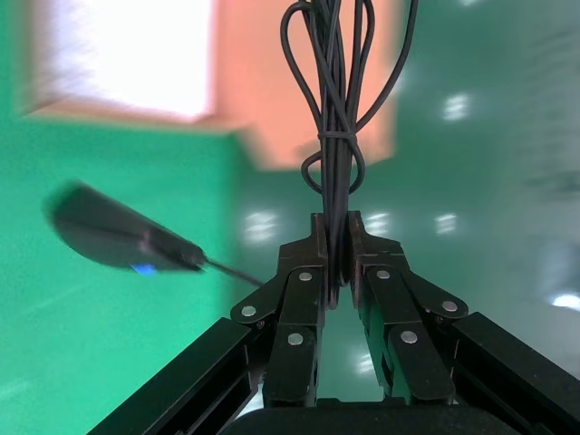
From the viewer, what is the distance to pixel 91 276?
38.4 cm

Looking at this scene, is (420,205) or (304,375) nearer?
(304,375)

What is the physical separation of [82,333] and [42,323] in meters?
0.04

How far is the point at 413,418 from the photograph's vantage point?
2.50 inches

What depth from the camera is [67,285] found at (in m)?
0.37

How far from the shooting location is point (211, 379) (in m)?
0.08

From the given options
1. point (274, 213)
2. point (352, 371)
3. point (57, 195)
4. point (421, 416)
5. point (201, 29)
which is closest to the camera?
point (421, 416)

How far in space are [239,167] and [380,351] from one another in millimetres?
406

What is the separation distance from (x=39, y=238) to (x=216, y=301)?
0.649 feet

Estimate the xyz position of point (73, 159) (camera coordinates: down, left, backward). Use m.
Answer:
(-0.052, 0.193, -0.365)

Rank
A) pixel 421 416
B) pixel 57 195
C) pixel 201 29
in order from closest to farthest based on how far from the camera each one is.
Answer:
pixel 421 416 → pixel 57 195 → pixel 201 29

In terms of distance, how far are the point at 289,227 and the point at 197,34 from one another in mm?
260

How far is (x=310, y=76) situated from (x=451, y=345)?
1.318 feet

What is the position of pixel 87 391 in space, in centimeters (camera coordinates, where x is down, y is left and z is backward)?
(17.0, 19.6, -39.1)

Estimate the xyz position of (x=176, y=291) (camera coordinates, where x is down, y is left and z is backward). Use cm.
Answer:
(8.2, 12.5, -44.2)

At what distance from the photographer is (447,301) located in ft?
0.33

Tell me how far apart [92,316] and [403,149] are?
561 millimetres

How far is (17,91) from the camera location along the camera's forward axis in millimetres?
333

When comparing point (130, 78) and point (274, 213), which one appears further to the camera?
point (274, 213)

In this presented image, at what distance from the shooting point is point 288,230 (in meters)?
0.55

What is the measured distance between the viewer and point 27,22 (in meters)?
0.33

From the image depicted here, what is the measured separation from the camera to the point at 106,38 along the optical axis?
1.214ft

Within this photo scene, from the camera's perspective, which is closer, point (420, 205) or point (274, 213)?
point (274, 213)
